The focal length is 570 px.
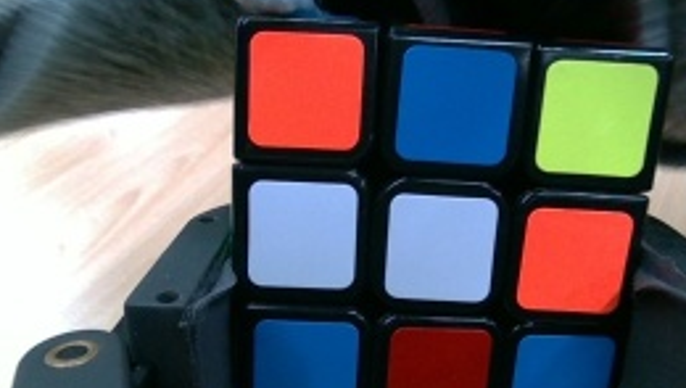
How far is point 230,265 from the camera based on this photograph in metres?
0.088

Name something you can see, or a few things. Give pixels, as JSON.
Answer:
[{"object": "towel", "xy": [170, 9]}]

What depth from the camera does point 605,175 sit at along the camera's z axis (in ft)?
0.268

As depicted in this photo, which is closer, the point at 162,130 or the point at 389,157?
the point at 389,157

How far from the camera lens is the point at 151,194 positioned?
31.2cm

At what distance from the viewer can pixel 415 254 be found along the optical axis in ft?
0.275

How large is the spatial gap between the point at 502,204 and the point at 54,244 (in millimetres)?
260

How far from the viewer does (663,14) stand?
0.103 m

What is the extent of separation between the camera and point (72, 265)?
0.883 feet

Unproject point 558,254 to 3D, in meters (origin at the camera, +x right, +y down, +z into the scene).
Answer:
(0.032, 0.009, 0.083)

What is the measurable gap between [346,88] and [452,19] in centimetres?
4.8

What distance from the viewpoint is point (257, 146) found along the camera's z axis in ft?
0.270

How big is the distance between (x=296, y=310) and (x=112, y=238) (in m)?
0.225

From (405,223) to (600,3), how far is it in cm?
6.1

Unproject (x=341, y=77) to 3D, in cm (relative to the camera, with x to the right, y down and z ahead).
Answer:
(0.0, -1.6, 8.0)

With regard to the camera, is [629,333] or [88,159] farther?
[88,159]

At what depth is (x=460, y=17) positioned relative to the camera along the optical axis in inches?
4.67

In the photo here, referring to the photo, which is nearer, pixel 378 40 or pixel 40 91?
pixel 378 40
